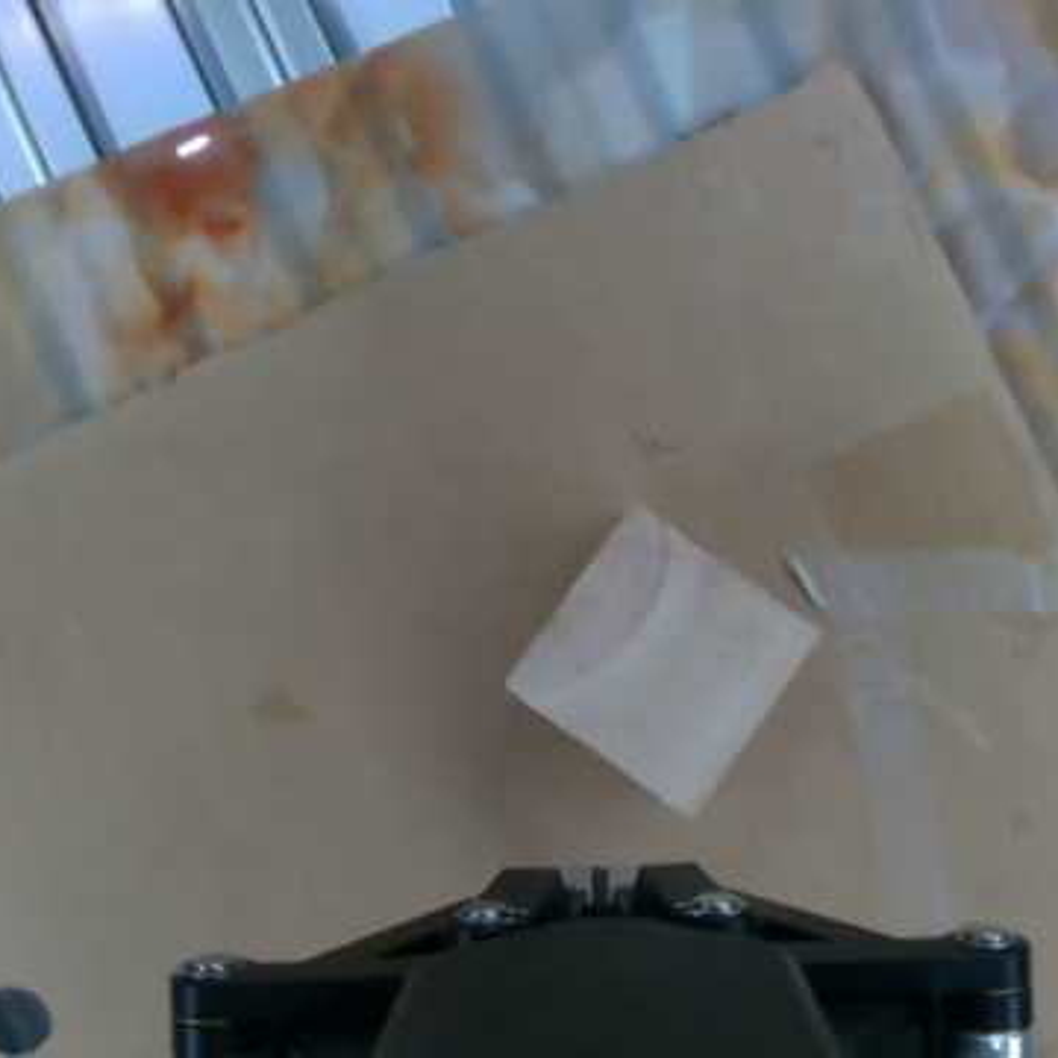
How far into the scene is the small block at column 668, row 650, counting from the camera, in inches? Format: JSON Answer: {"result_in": 13.3}
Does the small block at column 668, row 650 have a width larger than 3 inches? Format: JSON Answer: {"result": false}
